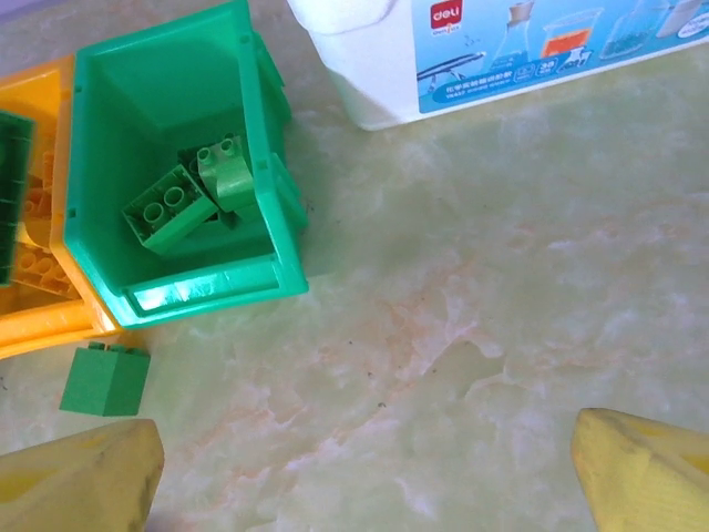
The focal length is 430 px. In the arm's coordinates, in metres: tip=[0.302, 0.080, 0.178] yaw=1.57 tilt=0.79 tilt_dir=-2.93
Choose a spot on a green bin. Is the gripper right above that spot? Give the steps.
Green bin: pixel (161, 91)
Spot straight below the gripper: (426, 423)
Error right in the picture ≈ -0.169 m
Error up in the picture ≈ 0.228 m
Picture right, in the arm's axes = (cos(yaw), sin(yaw)) = (cos(1.57), sin(1.57)) = (0.001, 1.000)
Picture up, in the arm's axes = (-sin(yaw), cos(yaw)) = (-1.000, 0.001)
Move = error right × picture right + error up × picture up = -0.169 × (0.001, 1.000) + 0.228 × (-1.000, 0.001) = (-0.228, -0.169) m
New position = tip + move = (0.302, 0.080) + (-0.228, -0.169) = (0.074, -0.089) m
Length of the move = √((-0.228)² + (-0.169)²) = 0.284 m
Lined up (within 0.02 m)? 0.284 ≥ 0.02, so no
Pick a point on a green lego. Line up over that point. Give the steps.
Green lego: pixel (106, 376)
Spot straight below the gripper: (426, 423)
Error right in the picture ≈ -0.187 m
Error up in the picture ≈ 0.030 m
Picture right, in the arm's axes = (cos(yaw), sin(yaw)) = (cos(1.57), sin(1.57)) = (0.001, 1.000)
Picture up, in the arm's axes = (-sin(yaw), cos(yaw)) = (-1.000, 0.001)
Move = error right × picture right + error up × picture up = -0.187 × (0.001, 1.000) + 0.030 × (-1.000, 0.001) = (-0.030, -0.187) m
New position = tip + move = (0.302, 0.080) + (-0.030, -0.187) = (0.272, -0.107) m
Length of the move = √((-0.030)² + (-0.187)²) = 0.189 m
Lined up to begin with (within 0.02 m)? 0.189 ≥ 0.02, so no
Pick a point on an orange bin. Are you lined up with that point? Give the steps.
Orange bin: pixel (42, 285)
Spot straight below the gripper: (426, 423)
Error right in the picture ≈ -0.257 m
Error up in the picture ≈ 0.095 m
Picture right, in the arm's axes = (cos(yaw), sin(yaw)) = (cos(1.57), sin(1.57)) = (0.001, 1.000)
Picture up, in the arm's axes = (-sin(yaw), cos(yaw)) = (-1.000, 0.001)
Move = error right × picture right + error up × picture up = -0.257 × (0.001, 1.000) + 0.095 × (-1.000, 0.001) = (-0.095, -0.257) m
New position = tip + move = (0.302, 0.080) + (-0.095, -0.257) = (0.207, -0.177) m
Length of the move = √((-0.095)² + (-0.257)²) = 0.274 m
Lined up (within 0.02 m)? 0.274 ≥ 0.02, so no
